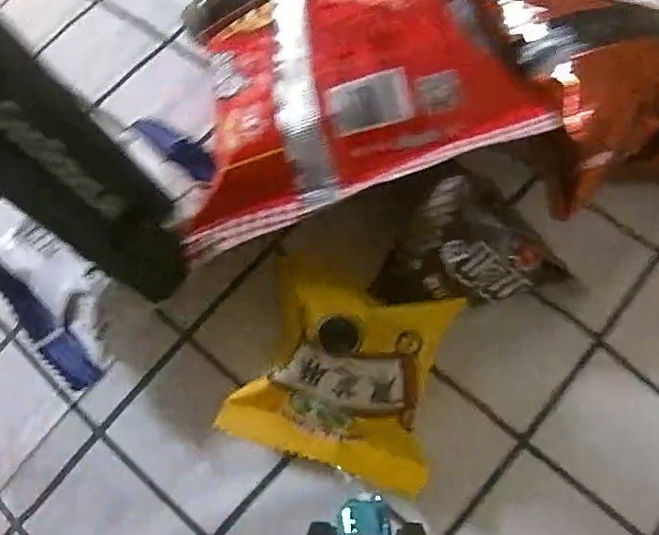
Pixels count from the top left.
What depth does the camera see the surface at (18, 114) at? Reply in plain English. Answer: I'd estimate 86 millimetres.
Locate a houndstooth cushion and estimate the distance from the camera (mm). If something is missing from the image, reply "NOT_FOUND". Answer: NOT_FOUND
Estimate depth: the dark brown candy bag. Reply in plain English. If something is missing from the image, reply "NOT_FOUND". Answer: Looks like 174 millimetres.
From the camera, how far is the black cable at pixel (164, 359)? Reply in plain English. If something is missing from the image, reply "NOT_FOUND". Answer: NOT_FOUND
